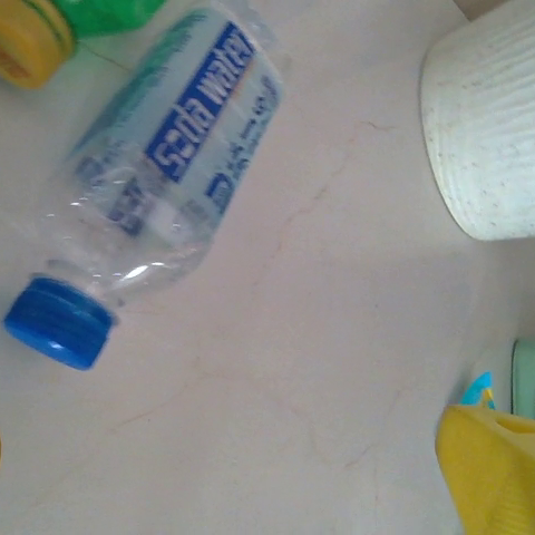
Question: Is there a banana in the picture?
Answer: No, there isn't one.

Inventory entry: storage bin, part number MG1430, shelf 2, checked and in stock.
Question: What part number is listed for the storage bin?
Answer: MG1430

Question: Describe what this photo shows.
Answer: A few objects lie on a pale, veined surface, including clear and green plastic items, a ribbed white object and something yellow at the lower right.

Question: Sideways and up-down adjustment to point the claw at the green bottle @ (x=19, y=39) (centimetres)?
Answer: left 6.2 cm, up 7.7 cm

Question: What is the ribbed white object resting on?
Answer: The pale, veined surface

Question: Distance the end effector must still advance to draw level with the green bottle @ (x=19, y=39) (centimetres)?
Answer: ~8.5 cm

